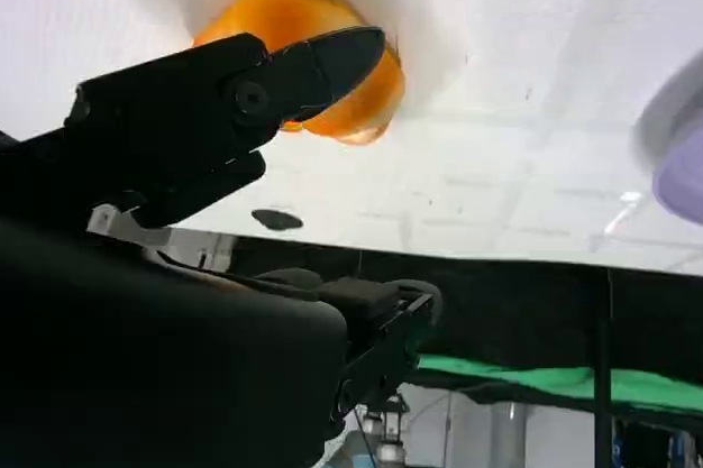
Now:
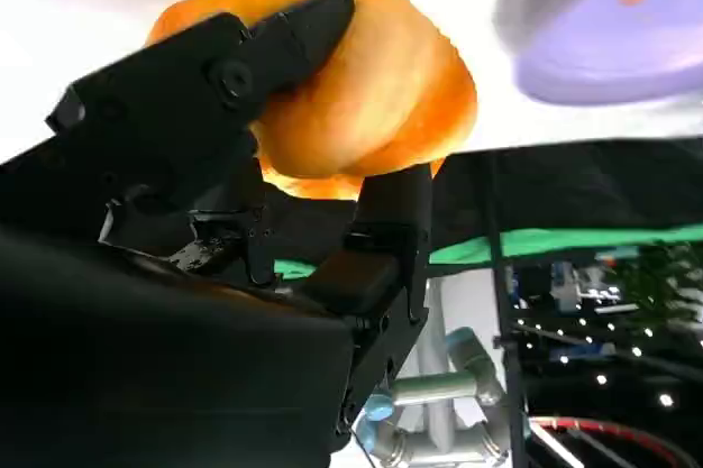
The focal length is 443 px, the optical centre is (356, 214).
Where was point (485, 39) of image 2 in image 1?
[627, 145]
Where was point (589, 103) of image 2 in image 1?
out of view
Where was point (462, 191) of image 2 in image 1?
[571, 312]
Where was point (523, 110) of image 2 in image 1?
[656, 228]
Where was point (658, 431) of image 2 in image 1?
out of view
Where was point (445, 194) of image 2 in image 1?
[552, 311]
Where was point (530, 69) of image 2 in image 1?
[671, 178]
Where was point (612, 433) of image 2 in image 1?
out of view
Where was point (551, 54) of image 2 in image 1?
[696, 168]
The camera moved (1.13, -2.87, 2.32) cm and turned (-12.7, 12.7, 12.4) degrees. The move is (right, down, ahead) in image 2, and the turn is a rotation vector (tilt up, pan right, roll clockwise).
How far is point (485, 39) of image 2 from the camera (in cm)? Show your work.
In image 1: (627, 145)
Lens distortion: small
Corrected for the turn = (627, 145) rotated by (12.7, -12.7, -12.4) degrees = (491, 6)
Disparity in y = 6 - 39 = -33 px
Pixels from centre = 6 - 214 = -208 px
Depth = (focal length * move down - pixels from centre * move ahead) / disparity = (443 * (-2.87) - (-208) * 2.32) / (-33) = (-1271.41 - (-482.56)) / (-33) = -788.85 / (-33) = 23.9 cm
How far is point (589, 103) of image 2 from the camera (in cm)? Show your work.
In image 1: out of view, so can't triangulate
Depth ~ 28.3 cm
